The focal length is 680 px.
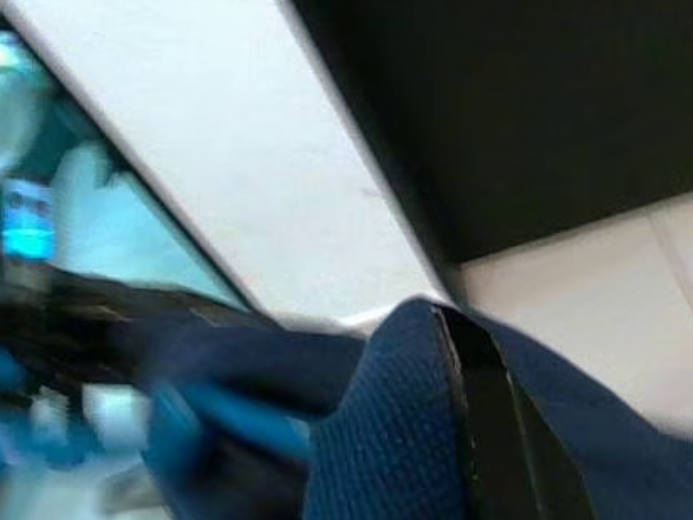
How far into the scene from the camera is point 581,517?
0.07 m

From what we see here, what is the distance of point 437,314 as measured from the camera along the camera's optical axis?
0.09m

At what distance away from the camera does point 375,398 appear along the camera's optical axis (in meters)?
0.08

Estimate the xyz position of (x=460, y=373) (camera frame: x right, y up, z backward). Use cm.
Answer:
(1.4, -1.4, -8.3)

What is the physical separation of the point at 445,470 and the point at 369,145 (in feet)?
3.05

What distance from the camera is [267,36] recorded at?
0.91 m

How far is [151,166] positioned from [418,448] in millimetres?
1032

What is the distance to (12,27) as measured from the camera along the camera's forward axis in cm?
89.6

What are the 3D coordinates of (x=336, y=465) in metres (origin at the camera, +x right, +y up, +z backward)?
(-0.001, -0.022, -0.074)

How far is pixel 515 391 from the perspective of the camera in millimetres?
84

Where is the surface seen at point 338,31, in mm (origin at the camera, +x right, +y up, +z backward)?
(-11, 315, -925)

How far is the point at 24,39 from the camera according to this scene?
90.6 centimetres

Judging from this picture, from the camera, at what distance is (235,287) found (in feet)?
3.94

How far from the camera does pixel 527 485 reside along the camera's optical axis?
72 millimetres

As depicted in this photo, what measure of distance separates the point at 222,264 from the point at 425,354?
1111 mm
